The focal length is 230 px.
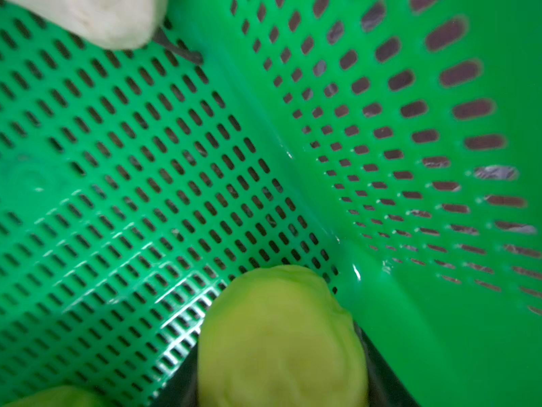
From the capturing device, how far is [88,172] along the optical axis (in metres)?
0.104

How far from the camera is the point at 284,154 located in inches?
4.48

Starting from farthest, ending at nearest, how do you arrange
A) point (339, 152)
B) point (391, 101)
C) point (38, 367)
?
point (38, 367) > point (339, 152) > point (391, 101)

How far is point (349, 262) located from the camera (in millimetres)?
128

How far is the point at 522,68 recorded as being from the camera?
0.038 metres

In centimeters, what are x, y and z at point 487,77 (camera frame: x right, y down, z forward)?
(4.2, -2.2, 4.2)

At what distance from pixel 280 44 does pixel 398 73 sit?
44mm

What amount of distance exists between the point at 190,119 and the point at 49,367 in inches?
5.11

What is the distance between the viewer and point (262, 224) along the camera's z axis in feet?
0.389

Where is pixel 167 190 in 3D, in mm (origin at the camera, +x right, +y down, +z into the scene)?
(-48, -6, 110)

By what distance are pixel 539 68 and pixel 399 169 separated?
3.7 centimetres

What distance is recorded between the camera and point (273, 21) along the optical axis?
0.076 m

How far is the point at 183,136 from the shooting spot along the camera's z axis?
10.8cm

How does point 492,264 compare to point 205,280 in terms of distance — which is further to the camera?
point 205,280

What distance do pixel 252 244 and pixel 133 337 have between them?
2.90 inches

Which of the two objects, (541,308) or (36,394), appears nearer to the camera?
(541,308)

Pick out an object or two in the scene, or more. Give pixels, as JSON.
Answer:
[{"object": "yellow-green pear", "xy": [280, 316]}]

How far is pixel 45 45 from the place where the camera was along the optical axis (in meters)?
0.095
